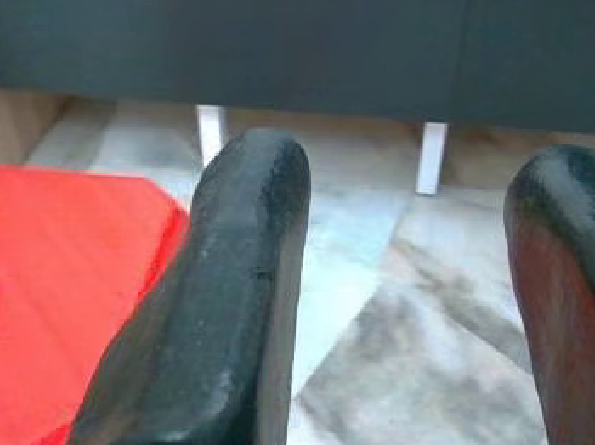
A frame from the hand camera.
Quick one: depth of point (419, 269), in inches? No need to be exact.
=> Approx. 44 inches.
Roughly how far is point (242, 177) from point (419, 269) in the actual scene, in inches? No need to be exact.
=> Approx. 42 inches.
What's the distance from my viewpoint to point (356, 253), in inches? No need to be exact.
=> Approx. 46 inches.
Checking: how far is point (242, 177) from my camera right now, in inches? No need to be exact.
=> Approx. 3 inches.
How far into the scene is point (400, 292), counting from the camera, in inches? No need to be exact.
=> Approx. 43 inches.
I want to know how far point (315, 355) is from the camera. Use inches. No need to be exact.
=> Approx. 40 inches.
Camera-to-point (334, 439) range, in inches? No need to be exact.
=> Approx. 36 inches.
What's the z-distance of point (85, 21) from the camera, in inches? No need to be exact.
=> Approx. 40 inches.
